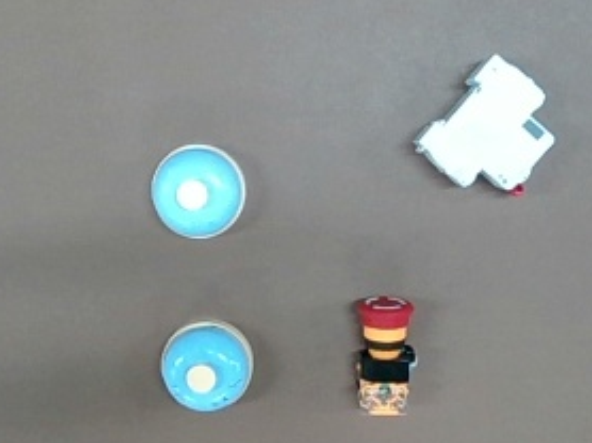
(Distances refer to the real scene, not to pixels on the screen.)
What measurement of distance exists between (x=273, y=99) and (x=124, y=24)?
0.112 m

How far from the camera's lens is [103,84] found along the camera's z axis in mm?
566

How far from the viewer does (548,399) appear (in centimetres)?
58.0

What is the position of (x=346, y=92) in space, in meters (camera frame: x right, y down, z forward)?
(0.034, -0.086, 0.563)

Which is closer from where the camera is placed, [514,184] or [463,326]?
[514,184]

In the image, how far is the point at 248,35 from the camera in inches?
22.07

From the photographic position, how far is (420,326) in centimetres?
57.8

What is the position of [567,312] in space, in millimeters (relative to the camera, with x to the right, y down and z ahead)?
(189, 63, 574)

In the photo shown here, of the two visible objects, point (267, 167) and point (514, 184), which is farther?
point (267, 167)

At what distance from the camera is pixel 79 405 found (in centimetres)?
58.9

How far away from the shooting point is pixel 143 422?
23.21 inches

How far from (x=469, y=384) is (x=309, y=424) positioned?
0.117 m

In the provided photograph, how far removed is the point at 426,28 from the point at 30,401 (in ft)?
1.254

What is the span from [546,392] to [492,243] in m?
0.114

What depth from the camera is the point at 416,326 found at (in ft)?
1.896

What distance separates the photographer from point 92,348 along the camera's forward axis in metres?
0.585

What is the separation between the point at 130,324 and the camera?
0.583 m

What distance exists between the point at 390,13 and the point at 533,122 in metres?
0.119

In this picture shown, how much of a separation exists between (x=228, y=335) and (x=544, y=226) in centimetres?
22.8

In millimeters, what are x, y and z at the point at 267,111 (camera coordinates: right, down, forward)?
(-20, -74, 566)
